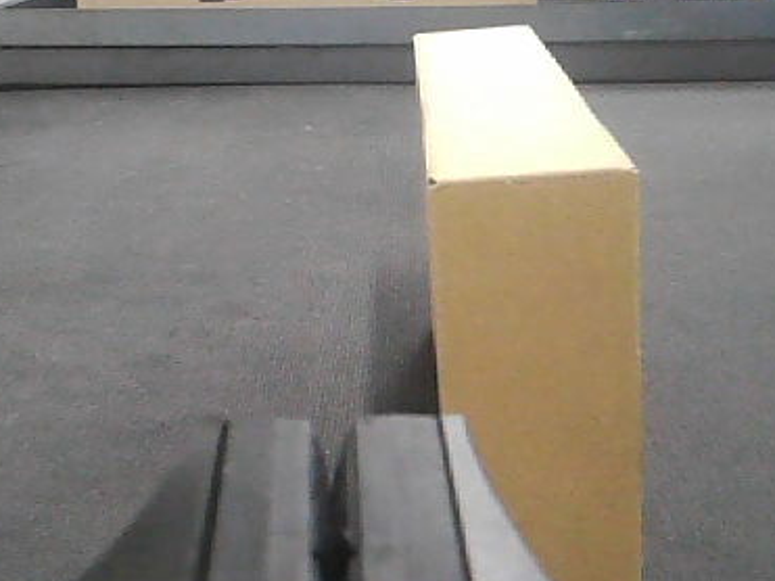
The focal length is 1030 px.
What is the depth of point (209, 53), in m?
1.055
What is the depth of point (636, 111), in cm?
91.5
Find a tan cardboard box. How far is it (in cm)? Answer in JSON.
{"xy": [533, 189], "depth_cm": 26.8}
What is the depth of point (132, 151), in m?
0.852
